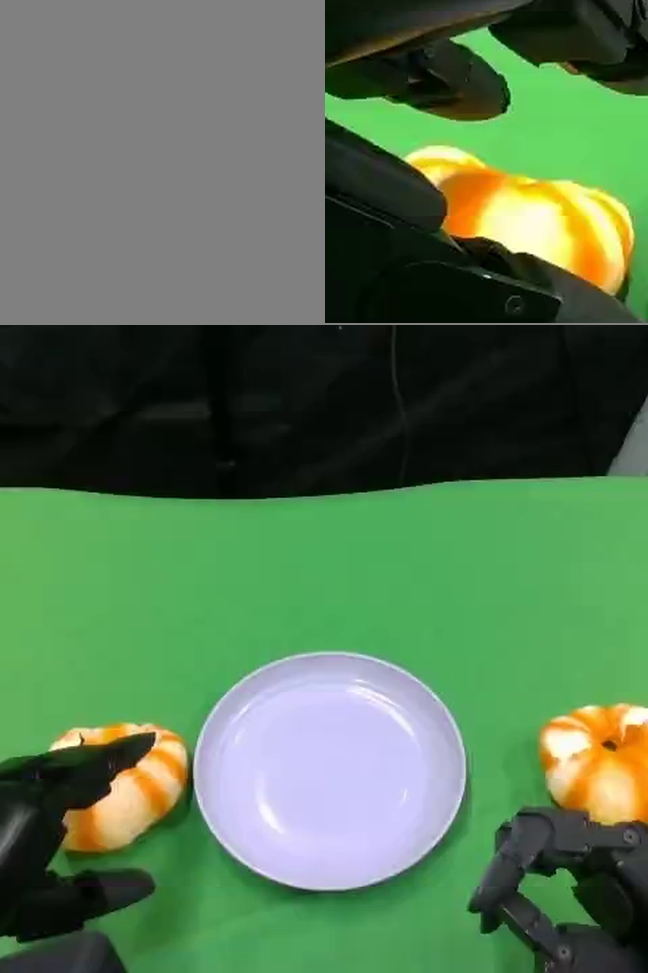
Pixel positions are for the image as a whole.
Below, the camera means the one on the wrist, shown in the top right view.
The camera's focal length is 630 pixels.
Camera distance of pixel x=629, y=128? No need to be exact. 382 mm
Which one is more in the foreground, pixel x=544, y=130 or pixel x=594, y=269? pixel x=594, y=269
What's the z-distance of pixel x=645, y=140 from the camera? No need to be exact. 372 mm
